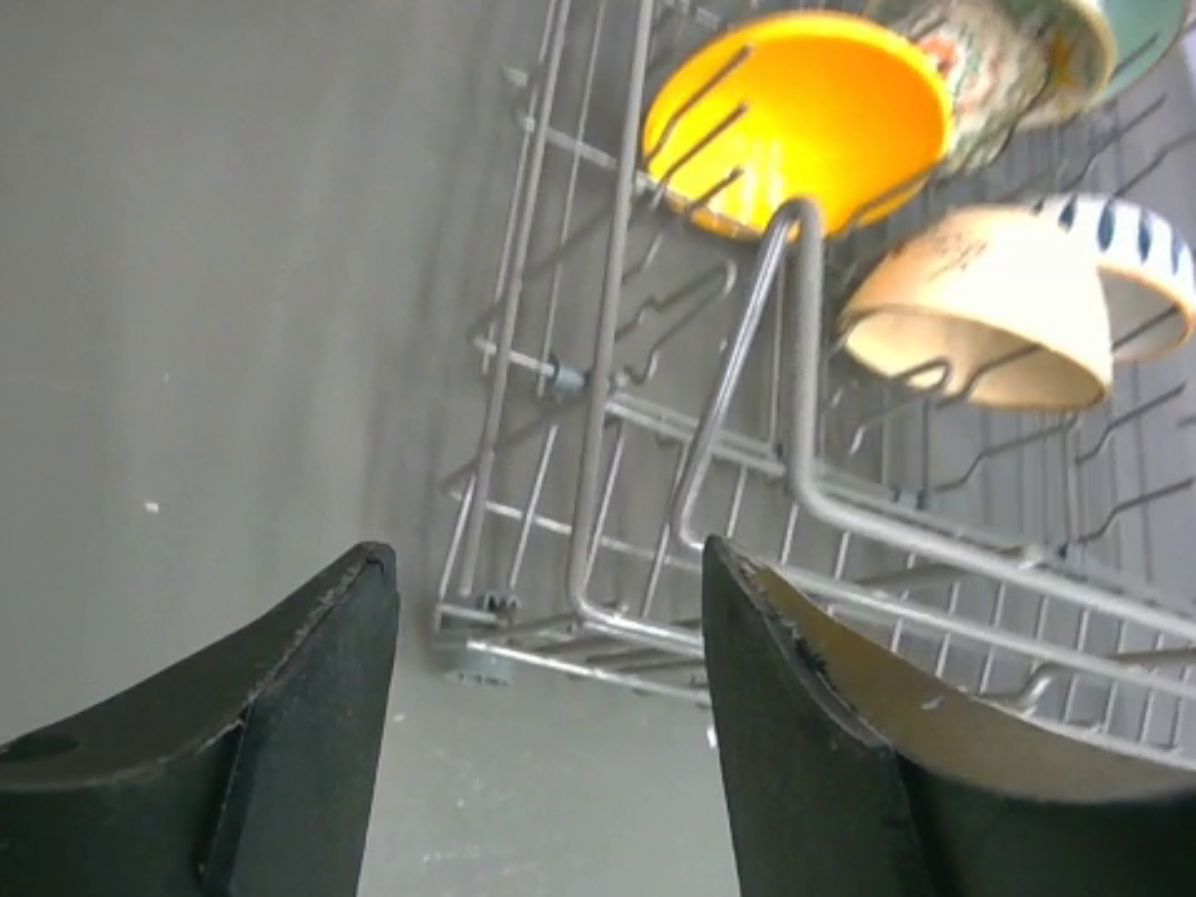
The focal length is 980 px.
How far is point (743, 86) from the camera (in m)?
0.408
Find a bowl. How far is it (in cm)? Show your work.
Location: (981, 309)
Edge pixels: (843, 308), (1104, 308)
Size in pixels = 1104 - 843 = 261 px
Real size ≈ 10.3 cm
Depth = focal length × real size / size in pixels = 980 × 10.3 / 261 = 38.7 cm
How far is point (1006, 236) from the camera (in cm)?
39.0
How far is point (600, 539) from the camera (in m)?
0.416
